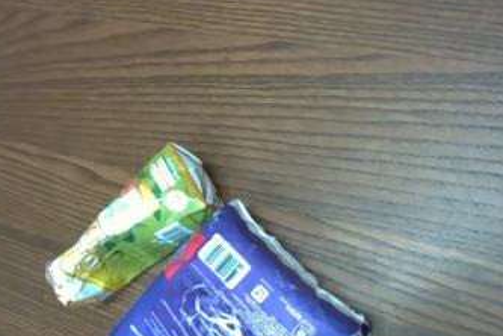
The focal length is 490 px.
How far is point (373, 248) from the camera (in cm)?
33.0
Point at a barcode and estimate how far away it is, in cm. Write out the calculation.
Pixel: (219, 256)
Opposite edges: (206, 244), (241, 278)
Size in pixels = √((241 - 206)² + (278 - 244)²) = 49 px
Real size ≈ 3.0 cm
Distance from the camera = focal length × real size / size in pixels = 490 × 3.0 / 49 = 30.0 cm
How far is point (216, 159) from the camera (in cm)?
37.2
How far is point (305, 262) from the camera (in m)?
0.344
